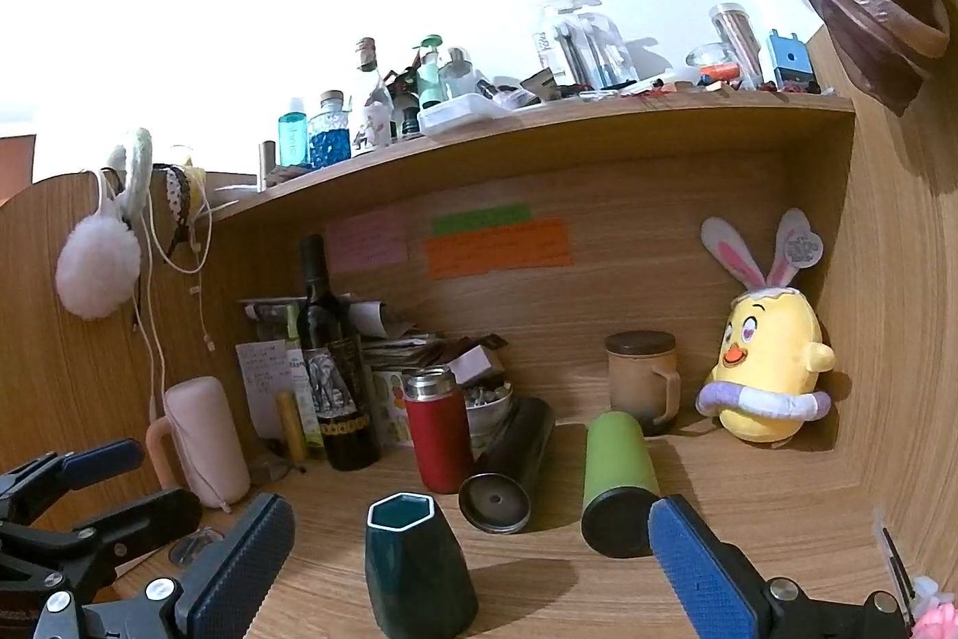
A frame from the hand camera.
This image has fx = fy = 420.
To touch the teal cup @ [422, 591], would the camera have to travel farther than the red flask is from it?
No.

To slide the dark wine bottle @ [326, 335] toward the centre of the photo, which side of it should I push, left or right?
Left.

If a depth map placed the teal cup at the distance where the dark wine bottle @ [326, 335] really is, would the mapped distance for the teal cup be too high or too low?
Too high.

